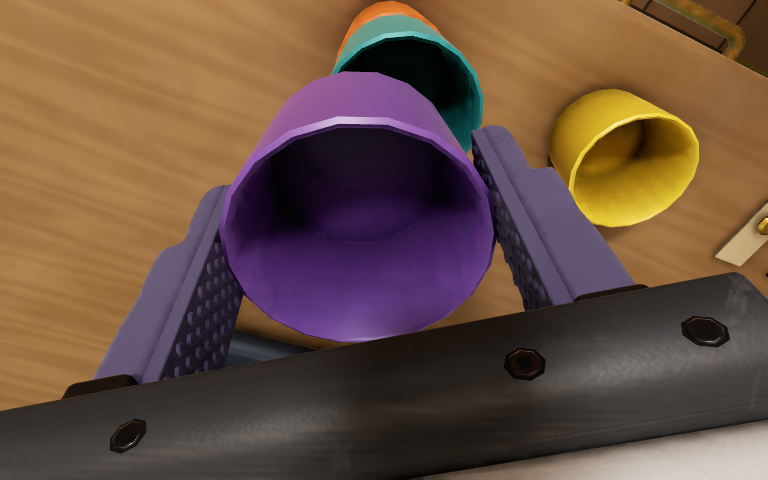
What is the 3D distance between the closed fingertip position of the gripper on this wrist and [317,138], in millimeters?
20

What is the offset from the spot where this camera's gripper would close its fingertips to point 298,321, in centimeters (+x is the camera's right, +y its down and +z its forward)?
(-1.7, 4.0, -0.9)

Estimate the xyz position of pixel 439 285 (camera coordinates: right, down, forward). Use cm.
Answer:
(1.6, 1.3, 14.8)

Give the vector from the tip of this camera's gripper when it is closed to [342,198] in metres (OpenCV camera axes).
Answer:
(-0.006, 0.003, 0.016)

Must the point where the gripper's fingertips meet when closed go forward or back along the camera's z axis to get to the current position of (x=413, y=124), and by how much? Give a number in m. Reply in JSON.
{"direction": "back", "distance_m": 0.042}

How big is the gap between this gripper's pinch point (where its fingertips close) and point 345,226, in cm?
2.6

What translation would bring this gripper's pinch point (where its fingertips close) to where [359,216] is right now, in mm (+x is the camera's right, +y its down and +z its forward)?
(-1, 9, 20)

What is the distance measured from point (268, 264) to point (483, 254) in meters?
0.062

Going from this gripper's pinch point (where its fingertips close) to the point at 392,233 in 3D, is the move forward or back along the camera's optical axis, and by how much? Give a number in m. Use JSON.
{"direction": "forward", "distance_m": 0.025}

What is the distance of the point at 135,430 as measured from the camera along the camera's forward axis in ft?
0.209

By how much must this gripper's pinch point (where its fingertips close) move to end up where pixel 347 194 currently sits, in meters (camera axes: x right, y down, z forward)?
(-0.005, 0.001, 0.015)

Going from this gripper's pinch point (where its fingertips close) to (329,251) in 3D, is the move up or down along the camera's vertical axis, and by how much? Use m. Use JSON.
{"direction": "down", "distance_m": 0.021}

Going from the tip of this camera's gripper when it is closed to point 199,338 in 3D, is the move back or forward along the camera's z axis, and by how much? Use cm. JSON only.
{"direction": "back", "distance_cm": 4.5}

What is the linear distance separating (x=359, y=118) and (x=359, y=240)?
0.075m

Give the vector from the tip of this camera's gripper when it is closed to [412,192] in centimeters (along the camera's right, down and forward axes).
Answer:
(1.7, 0.1, 1.6)

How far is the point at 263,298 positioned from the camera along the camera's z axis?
0.137 meters

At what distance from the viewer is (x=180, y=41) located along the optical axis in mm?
245

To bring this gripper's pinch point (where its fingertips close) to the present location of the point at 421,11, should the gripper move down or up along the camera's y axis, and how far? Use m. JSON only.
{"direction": "up", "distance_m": 0.094}

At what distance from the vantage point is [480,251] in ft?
0.435

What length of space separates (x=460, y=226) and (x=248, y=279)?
6.2 cm
